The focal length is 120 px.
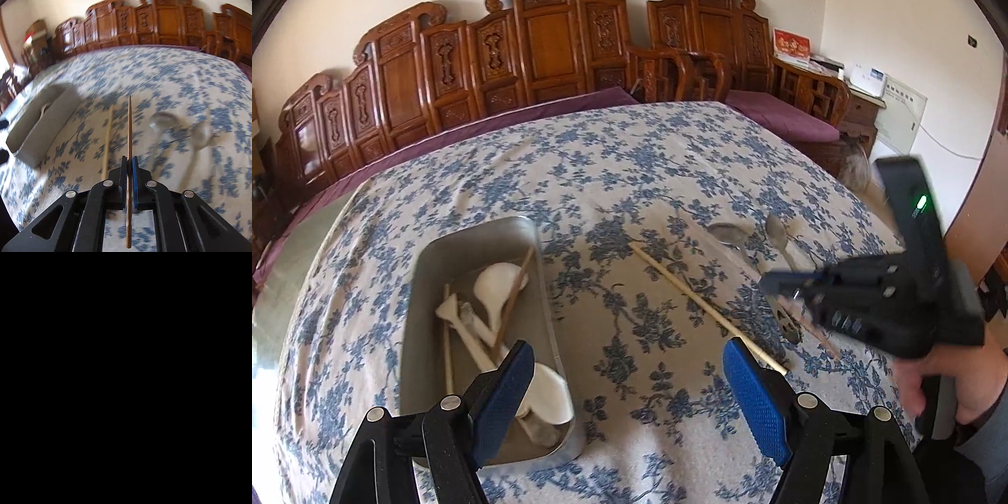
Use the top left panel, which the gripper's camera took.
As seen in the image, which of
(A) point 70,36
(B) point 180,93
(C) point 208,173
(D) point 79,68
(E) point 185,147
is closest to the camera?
(C) point 208,173

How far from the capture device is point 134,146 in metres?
0.169

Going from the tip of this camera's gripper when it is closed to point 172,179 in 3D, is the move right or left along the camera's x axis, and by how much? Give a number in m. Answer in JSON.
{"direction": "right", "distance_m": 0.052}

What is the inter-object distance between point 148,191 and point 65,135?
0.195 m

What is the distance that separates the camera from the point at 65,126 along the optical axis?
227mm

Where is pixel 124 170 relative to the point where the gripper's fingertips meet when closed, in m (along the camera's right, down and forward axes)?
(-0.007, -0.005, -0.032)

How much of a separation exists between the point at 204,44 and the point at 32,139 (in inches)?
49.05

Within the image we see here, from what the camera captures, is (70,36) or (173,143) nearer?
(173,143)

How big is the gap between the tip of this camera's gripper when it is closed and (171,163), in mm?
56

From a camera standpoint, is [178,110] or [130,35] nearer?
[178,110]

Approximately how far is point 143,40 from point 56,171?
4.225 ft

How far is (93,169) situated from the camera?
0.156 metres

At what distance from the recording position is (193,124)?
0.172 metres

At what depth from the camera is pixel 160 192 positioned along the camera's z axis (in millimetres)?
66

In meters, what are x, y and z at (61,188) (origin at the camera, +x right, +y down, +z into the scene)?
(-0.096, 0.092, 0.142)

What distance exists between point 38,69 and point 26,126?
1.772 metres

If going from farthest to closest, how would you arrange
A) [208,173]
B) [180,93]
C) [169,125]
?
[180,93], [169,125], [208,173]

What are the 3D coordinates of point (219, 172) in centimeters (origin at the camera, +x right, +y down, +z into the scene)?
(12.4, 6.0, 11.3)

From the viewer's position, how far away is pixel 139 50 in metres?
0.489

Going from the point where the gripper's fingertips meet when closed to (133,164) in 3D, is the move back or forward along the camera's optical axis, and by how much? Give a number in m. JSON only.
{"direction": "back", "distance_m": 0.024}

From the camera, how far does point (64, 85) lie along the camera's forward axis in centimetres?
26.8

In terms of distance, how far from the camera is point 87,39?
1.194 metres

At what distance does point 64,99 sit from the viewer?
22.0cm

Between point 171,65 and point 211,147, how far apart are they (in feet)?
0.947

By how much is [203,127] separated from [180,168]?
6.7 cm

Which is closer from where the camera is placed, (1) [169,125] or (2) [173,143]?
(2) [173,143]

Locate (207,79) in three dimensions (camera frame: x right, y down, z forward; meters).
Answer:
(0.217, -0.126, 0.248)
